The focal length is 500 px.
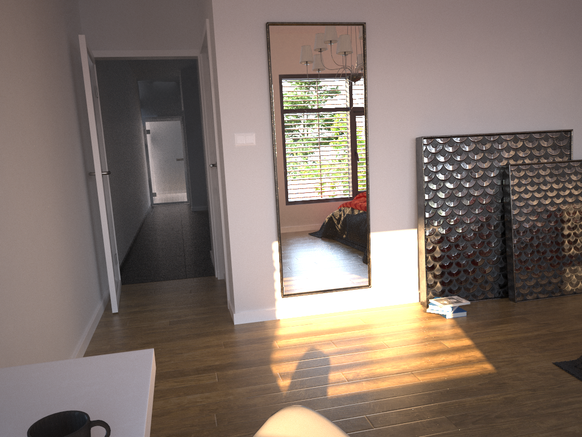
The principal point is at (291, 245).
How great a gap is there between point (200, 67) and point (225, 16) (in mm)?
1378

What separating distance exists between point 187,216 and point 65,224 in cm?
693

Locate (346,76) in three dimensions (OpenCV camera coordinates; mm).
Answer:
(383, -1160, 3444)

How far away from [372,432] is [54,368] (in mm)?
1449

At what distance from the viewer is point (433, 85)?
3.61 m

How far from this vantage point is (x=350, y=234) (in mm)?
3646

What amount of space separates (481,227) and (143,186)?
7.98m

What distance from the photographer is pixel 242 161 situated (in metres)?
3.40

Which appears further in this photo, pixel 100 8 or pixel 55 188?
pixel 100 8

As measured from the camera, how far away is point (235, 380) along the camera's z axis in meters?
2.70

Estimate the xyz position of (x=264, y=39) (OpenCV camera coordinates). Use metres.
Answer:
(-0.17, -1.35, 3.29)

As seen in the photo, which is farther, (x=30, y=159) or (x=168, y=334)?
(x=168, y=334)

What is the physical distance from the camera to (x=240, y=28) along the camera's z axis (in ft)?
10.7

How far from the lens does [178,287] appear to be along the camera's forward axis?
4.65 metres

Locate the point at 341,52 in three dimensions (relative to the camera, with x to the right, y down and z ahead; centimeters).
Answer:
(34, -131, 341)

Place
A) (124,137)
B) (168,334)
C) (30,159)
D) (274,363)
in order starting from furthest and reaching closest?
(124,137) → (168,334) → (274,363) → (30,159)

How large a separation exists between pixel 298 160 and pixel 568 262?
2203 mm

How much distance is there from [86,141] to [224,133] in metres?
1.42

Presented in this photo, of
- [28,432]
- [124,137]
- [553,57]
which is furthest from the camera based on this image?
[124,137]

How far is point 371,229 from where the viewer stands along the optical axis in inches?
145

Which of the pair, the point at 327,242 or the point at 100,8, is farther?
the point at 100,8

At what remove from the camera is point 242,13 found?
3238mm

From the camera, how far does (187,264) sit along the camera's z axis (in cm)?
558
